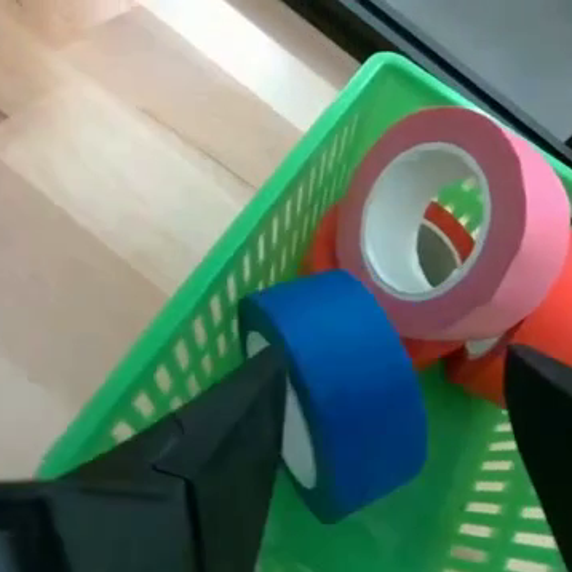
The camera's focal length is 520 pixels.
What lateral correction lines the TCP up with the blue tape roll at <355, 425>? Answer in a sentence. The left/right displacement of the blue tape roll at <355, 425> relative to the tool tip is 0.4 inches to the left.
